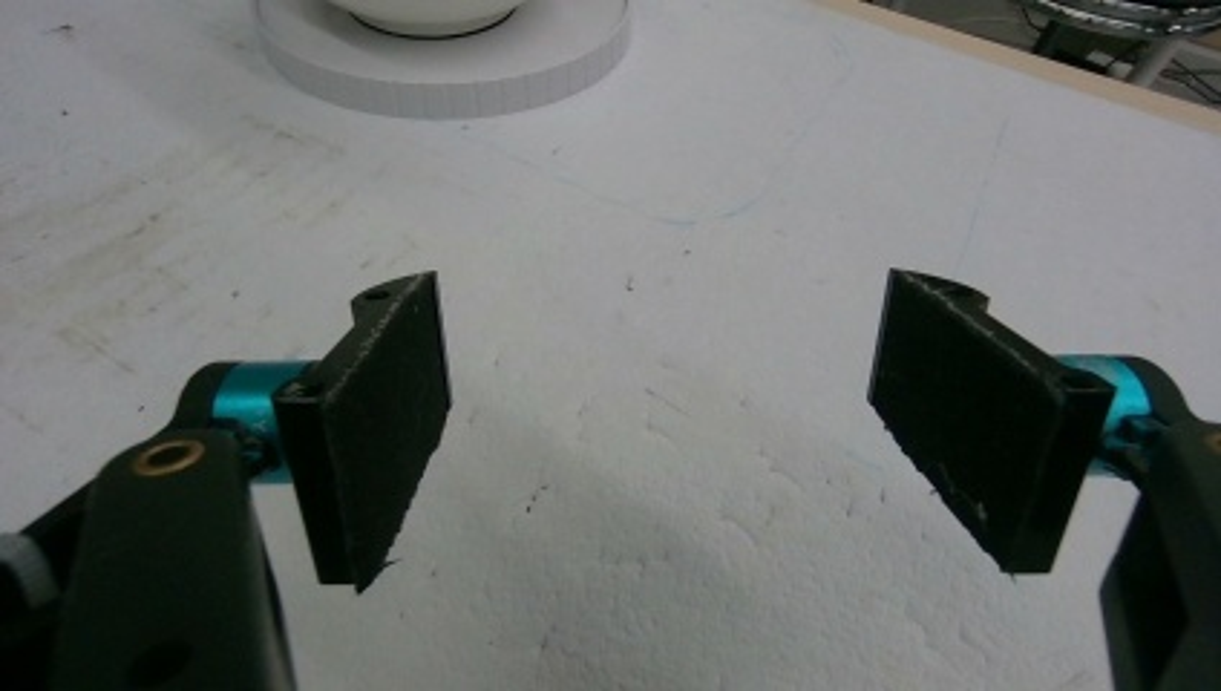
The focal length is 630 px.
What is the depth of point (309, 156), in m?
0.225
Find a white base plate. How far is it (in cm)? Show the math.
Pixel: (502, 70)
Edges: (269, 59), (620, 59)
Size in the image = 620 − 269 = 351 px
Real size ≈ 14.5 cm
Depth = focal length × real size / size in the image = 630 × 14.5 / 351 = 26.0 cm
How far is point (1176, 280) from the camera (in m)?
0.211
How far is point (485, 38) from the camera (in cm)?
25.9
